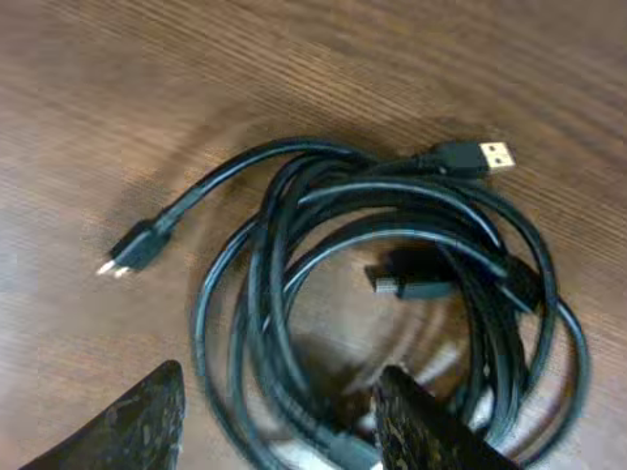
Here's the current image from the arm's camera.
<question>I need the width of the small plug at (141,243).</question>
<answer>1.4 cm</answer>
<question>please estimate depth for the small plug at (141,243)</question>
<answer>15.8 cm</answer>
